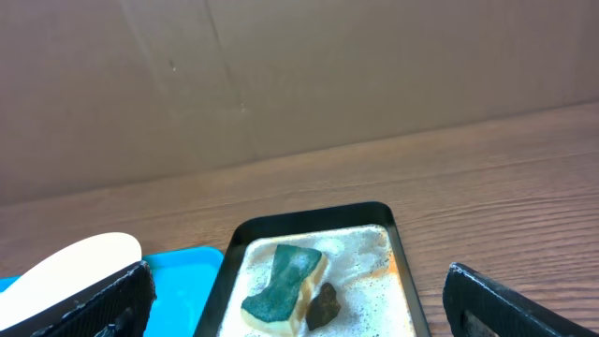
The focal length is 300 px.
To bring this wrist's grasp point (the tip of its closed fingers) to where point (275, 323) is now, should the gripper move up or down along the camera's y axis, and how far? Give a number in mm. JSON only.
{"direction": "down", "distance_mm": 98}

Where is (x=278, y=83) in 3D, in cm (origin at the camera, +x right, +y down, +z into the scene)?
(-3.5, -15.8, 57.5)

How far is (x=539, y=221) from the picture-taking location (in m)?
0.33

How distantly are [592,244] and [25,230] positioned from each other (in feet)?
2.98

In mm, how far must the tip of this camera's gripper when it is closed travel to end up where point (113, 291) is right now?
50

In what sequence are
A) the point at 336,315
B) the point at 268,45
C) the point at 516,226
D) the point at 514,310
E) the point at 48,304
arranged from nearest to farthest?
the point at 514,310, the point at 336,315, the point at 516,226, the point at 48,304, the point at 268,45

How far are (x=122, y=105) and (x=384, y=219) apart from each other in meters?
0.57

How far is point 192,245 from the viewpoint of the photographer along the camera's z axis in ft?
1.43

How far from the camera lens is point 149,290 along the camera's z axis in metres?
0.09

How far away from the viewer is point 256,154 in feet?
2.15

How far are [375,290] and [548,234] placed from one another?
0.628ft

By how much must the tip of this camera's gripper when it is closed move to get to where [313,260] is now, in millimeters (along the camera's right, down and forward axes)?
(17, 60, 214)

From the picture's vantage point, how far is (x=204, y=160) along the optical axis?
671 mm

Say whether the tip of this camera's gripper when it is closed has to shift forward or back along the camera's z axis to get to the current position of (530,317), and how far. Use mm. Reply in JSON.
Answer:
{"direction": "back", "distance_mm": 34}

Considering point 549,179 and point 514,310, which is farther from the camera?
point 549,179

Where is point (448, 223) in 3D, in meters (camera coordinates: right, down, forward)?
(0.179, 0.066, 0.356)

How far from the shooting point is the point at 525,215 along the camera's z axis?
0.34 metres

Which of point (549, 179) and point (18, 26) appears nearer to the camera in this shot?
point (549, 179)

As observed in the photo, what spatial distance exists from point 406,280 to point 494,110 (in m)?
0.44

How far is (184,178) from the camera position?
66.7 centimetres

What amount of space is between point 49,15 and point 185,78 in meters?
0.26

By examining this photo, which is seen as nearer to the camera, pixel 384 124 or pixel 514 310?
pixel 514 310

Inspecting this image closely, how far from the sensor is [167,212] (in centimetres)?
54.7

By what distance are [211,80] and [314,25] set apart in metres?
0.22

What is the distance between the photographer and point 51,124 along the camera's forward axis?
665 millimetres

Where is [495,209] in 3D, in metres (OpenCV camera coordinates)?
(0.237, 0.050, 0.359)

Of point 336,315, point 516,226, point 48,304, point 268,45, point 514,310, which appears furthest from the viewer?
point 268,45
